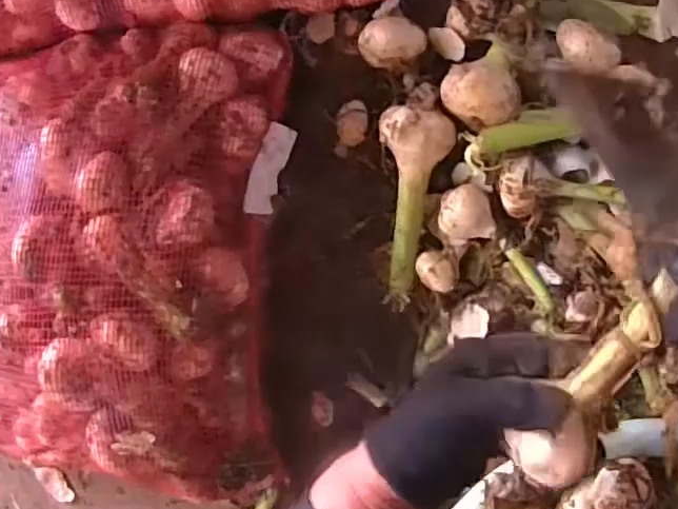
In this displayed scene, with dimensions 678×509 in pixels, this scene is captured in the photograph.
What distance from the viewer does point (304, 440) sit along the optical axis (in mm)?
560

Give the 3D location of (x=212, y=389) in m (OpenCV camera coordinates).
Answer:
(-0.104, 0.108, 0.506)

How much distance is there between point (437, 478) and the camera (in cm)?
30.2

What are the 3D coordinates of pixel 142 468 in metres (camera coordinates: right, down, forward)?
(-0.179, 0.190, 0.538)

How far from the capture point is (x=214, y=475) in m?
0.513

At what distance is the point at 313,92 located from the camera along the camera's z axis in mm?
563

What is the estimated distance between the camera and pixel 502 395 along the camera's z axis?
0.280 m

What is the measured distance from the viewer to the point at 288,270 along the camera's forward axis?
576 millimetres

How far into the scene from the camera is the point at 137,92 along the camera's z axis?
1.485ft

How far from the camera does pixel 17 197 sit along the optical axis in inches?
17.57

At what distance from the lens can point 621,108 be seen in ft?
0.644
